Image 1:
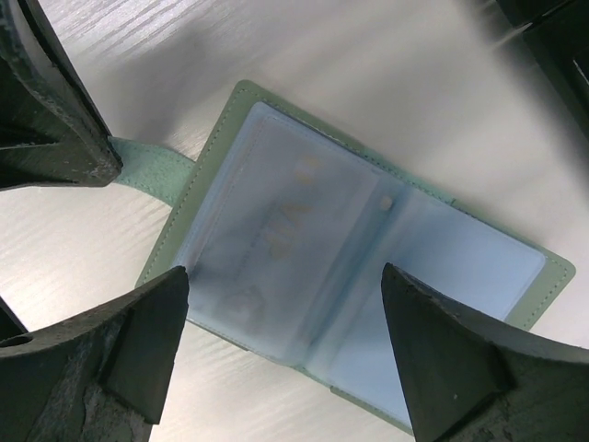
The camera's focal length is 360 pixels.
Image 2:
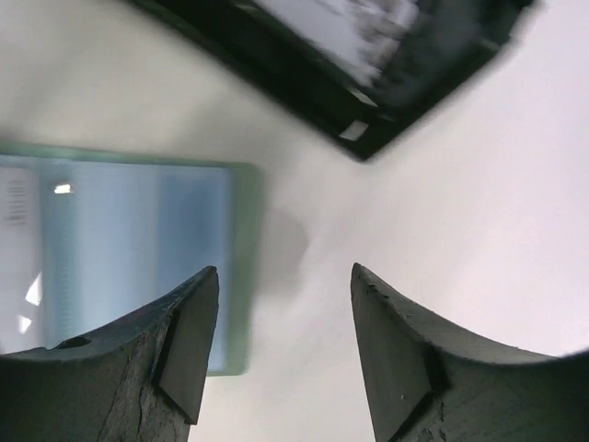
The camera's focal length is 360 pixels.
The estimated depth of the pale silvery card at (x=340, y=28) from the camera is 0.160 m.
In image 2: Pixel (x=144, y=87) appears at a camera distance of 0.152 m.
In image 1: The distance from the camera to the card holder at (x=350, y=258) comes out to 0.154 m.
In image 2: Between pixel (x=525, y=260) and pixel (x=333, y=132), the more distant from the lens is pixel (x=525, y=260).
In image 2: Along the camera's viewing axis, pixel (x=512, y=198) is 0.216 m out.
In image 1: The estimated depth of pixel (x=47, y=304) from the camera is 0.163 m.
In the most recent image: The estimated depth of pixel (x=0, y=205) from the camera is 0.140 m.
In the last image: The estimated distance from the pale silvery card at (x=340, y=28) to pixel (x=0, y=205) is 0.160 m.
